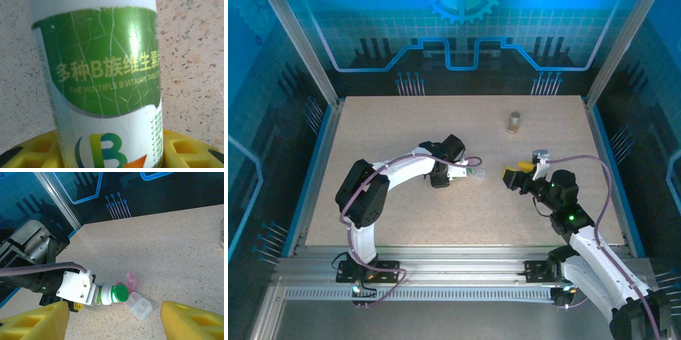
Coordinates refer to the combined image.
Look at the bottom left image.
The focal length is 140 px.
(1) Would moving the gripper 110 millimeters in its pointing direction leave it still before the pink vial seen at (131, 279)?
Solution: yes
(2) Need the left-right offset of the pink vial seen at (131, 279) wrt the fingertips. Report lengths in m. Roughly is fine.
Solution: right: 0.05 meters
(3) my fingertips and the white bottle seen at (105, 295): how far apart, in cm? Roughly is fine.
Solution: 18 centimeters
